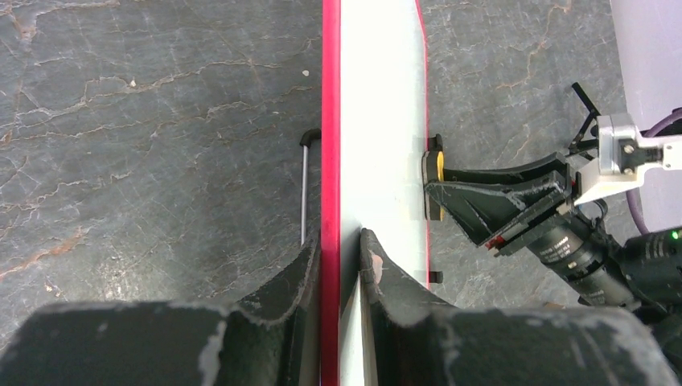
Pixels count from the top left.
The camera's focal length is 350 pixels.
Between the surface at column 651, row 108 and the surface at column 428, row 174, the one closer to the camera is the surface at column 428, row 174.
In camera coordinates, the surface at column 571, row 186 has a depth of 11.3 inches.
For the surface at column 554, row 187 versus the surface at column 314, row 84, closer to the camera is the surface at column 554, row 187.
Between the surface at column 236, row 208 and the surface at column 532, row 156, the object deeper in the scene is the surface at column 532, row 156.
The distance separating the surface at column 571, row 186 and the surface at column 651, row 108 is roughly 21.8 inches.
